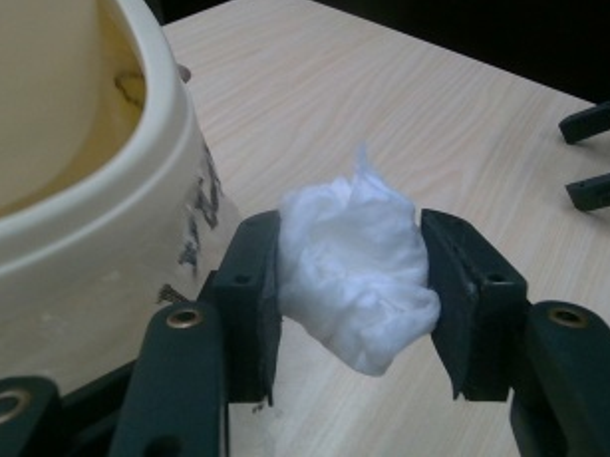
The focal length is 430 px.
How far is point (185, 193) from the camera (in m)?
0.134
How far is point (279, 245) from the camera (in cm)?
9.7
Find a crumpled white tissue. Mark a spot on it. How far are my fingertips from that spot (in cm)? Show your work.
Where the fingertips would meet: pixel (346, 247), depth ≈ 11.4 cm
Crumpled white tissue: pixel (354, 269), depth ≈ 9.4 cm
Forward = object depth - fingertip depth = 9.4 - 11.4 = -2.0 cm
Right of the fingertips ≈ 0.0 cm
Down from the fingertips ≈ 0.4 cm
Distance = √(forward² + right² + down²) = √((-2.0)² + 0.0² + 0.4²) = 2.0 cm
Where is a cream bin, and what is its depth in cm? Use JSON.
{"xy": [38, 229], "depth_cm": 9.6}
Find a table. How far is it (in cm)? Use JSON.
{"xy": [446, 110], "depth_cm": 39.6}
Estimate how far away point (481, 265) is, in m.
0.078
